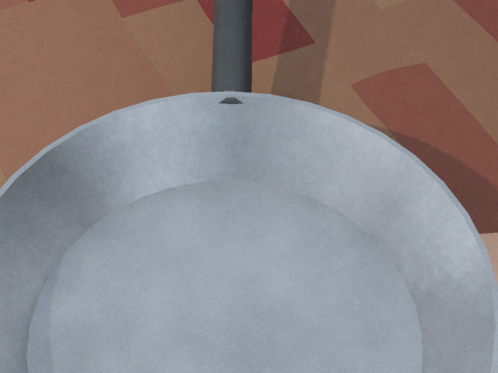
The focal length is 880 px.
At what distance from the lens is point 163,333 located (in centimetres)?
41.5

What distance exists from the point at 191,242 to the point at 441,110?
0.18m

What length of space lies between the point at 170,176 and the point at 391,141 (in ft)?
0.39

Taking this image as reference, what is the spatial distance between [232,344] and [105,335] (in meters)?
0.06

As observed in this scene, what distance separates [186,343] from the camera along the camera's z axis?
0.41 metres

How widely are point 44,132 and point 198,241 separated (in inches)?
4.80

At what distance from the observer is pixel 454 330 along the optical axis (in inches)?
15.62

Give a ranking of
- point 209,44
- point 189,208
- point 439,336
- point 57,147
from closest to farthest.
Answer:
point 439,336, point 57,147, point 189,208, point 209,44

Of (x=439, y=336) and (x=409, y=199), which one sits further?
(x=409, y=199)

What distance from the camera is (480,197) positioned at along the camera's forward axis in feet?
1.57

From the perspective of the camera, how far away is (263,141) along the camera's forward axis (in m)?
0.47

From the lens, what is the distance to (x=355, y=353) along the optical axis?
0.41 m

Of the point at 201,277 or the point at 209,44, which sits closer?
the point at 201,277

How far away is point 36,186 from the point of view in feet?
1.41

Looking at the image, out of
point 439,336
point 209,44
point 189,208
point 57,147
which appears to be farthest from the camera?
point 209,44

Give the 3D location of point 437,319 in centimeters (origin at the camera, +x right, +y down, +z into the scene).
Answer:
(8.8, 6.2, 41.0)

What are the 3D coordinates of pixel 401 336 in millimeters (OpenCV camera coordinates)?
(72, 71, 416)

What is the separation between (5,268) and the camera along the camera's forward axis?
412mm

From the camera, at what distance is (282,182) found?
18.58 inches

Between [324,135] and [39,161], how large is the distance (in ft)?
0.48

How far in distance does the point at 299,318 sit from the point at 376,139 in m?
0.10

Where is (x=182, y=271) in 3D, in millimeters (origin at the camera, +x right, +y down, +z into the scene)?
(-33, 42, 438)

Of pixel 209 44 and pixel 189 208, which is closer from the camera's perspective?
pixel 189 208
